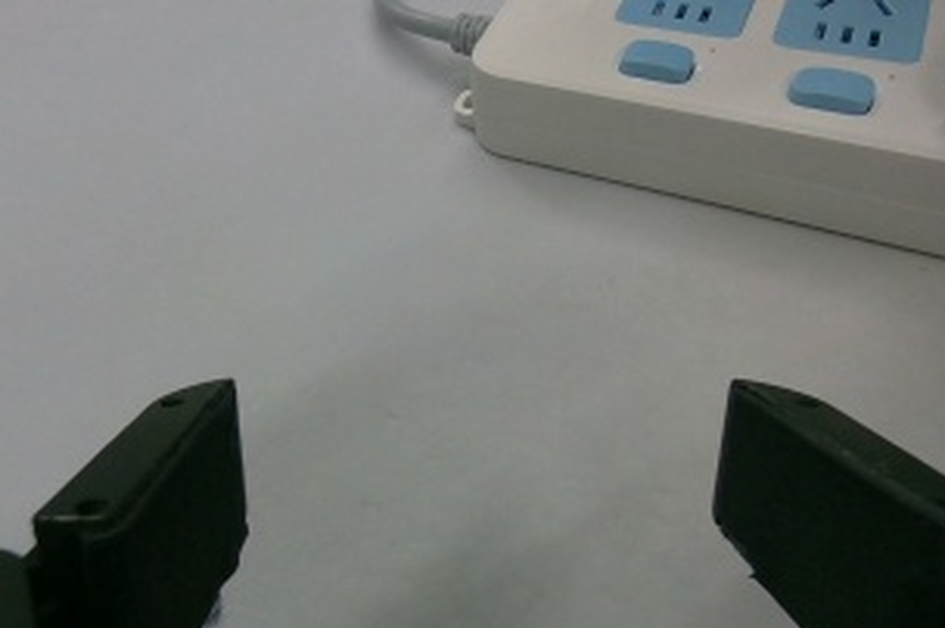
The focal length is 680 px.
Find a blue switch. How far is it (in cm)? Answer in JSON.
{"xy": [828, 88], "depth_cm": 15.8}
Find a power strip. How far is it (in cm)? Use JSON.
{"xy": [784, 110], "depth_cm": 16.0}
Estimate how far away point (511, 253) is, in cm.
18.2
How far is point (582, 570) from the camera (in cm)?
13.4
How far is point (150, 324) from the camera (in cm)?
18.2
